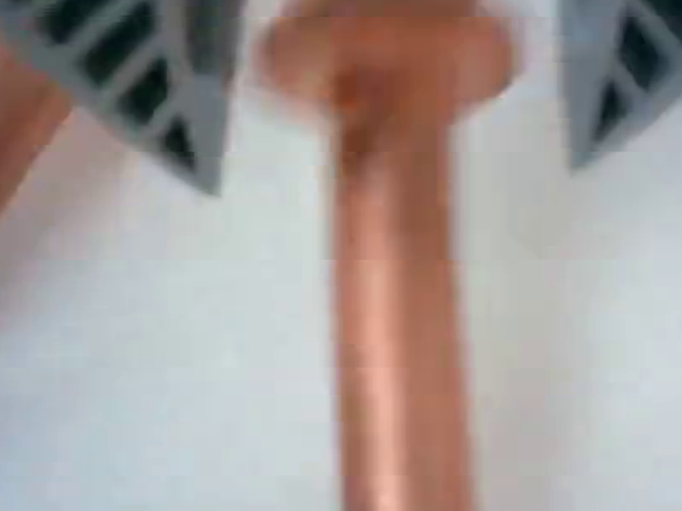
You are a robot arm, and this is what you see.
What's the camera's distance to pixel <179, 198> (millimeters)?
Approximately 164 millimeters
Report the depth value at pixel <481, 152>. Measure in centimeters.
Approximately 16.6 centimeters
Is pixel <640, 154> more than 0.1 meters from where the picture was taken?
Yes
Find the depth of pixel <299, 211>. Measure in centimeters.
Approximately 16.6 centimeters
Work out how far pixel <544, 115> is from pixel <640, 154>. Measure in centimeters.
Approximately 2.3 centimeters
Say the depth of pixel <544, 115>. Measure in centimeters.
Approximately 16.5 centimeters
